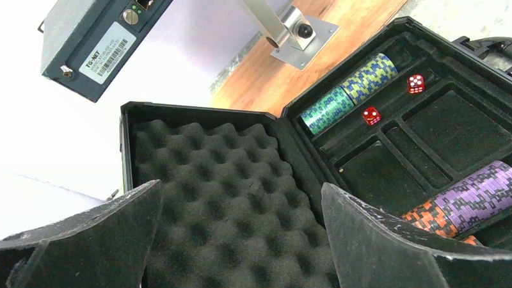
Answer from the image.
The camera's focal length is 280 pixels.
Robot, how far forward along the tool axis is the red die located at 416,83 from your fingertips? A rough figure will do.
Approximately 21 centimeters.
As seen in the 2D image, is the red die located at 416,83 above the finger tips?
Yes.
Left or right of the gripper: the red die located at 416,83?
My answer: right.
